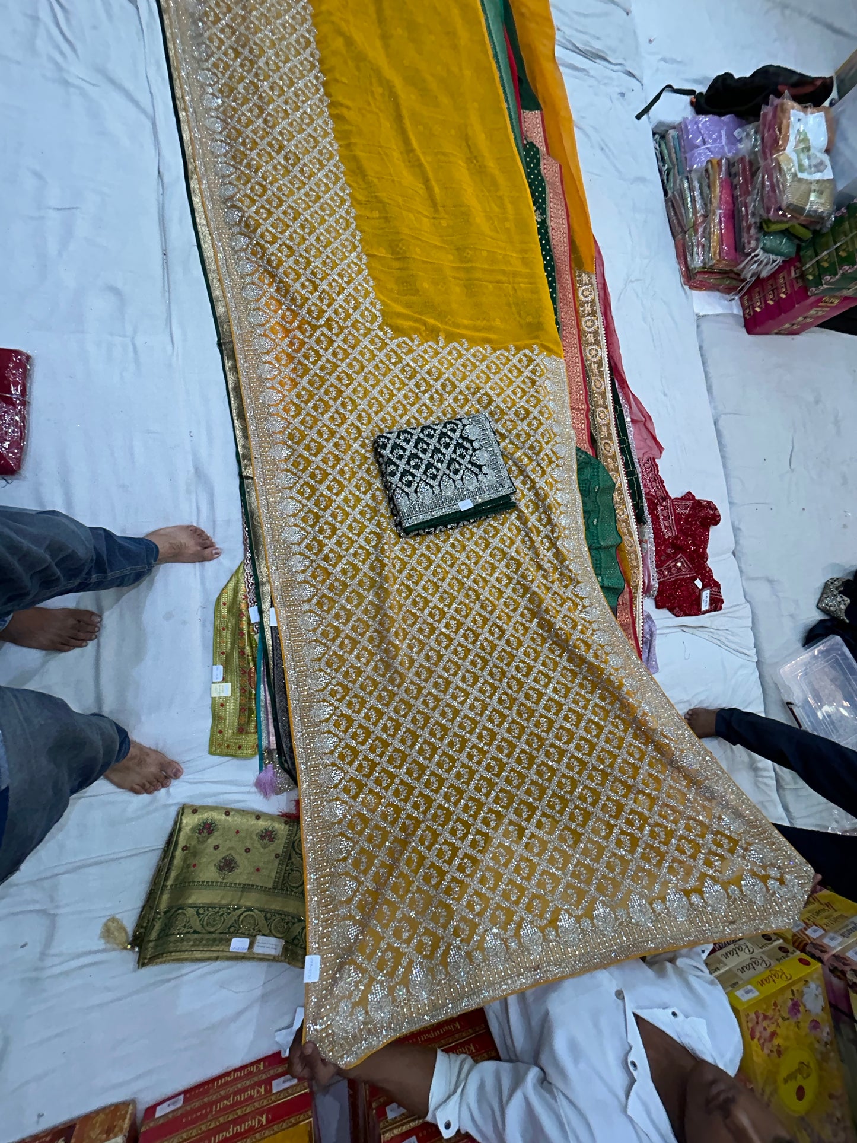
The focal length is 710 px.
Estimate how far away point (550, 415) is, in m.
1.53
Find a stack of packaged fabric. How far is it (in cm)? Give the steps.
Location: (744, 191)
Endpoints: (682, 276), (812, 109)
Apparent size = sqrt((812 - 682)^2 + (276 - 109)^2) = 212 px
Actual size ≈ 56.7 cm
Depth = focal length * actual size / apparent size = 710 * 56.7 / 212 = 189.9 cm
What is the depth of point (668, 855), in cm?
127.8
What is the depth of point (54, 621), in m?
1.33
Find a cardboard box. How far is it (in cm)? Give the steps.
Location: (752, 965)
Endpoints: (717, 982), (791, 946)
Apparent size = sqrt((791 - 717)^2 + (982 - 946)^2) = 82 px
Actual size ≈ 15.0 cm
Depth = focal length * actual size / apparent size = 710 * 15.0 / 82 = 129.9 cm
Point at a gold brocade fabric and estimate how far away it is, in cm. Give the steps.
Location: (233, 672)
Endpoints: (233, 757), (242, 563)
Apparent size = sqrt((242 - 233)^2 + (757 - 563)^2) = 194 px
Actual size ≈ 38.3 cm
Depth = focal length * actual size / apparent size = 710 * 38.3 / 194 = 140.2 cm
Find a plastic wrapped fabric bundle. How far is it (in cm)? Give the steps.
Location: (796, 164)
Endpoints: (791, 99), (803, 225)
Apparent size = sqrt((803 - 791)^2 + (225 - 99)^2) = 127 px
Actual size ≈ 31.7 cm
Depth = focal length * actual size / apparent size = 710 * 31.7 / 127 = 177.2 cm
